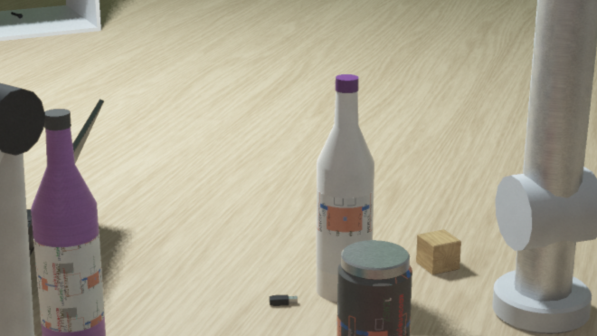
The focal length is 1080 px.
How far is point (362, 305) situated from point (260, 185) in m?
0.662

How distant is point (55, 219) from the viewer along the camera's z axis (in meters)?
1.242

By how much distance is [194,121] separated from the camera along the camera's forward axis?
7.145 feet

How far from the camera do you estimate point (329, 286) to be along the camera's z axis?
1445 mm

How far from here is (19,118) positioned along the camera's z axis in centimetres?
92.8

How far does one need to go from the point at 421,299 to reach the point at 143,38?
62.28 inches

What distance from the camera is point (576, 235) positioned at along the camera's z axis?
52.85 inches

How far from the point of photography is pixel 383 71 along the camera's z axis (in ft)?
8.335

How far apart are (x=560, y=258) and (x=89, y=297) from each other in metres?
0.583

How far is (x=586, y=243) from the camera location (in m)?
1.626

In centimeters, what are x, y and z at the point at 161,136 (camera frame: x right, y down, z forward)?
(-26.4, -6.1, 209.3)

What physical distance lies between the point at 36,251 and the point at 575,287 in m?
0.686

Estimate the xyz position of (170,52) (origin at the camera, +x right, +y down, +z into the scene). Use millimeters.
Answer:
(-319, -289, 2704)

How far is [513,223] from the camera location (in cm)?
135.7

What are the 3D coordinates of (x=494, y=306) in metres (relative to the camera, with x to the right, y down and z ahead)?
(0.256, 0.181, 1.413)

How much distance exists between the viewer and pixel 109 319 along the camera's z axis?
140.5 centimetres

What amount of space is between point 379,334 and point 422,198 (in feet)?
1.955

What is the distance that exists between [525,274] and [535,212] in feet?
0.350
